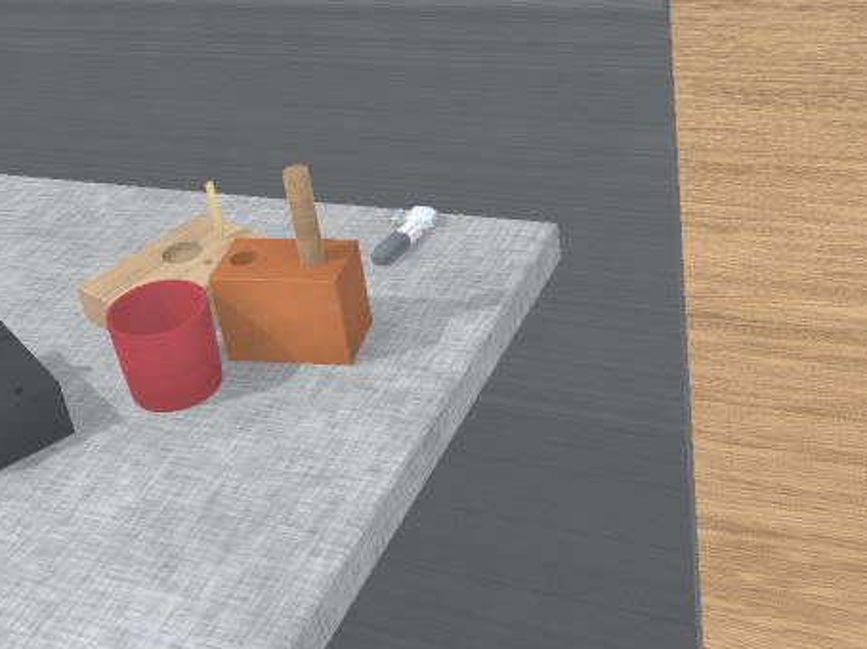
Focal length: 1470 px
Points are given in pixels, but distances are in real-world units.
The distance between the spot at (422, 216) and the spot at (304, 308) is 16.1 centimetres.
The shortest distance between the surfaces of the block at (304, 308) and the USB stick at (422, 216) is 10.7 centimetres.
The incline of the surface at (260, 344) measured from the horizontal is 90 deg.
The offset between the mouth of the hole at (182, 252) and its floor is 0.6 centimetres.
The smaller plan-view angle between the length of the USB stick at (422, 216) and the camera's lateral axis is 20 deg.
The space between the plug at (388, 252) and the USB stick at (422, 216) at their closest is 0.5 centimetres.
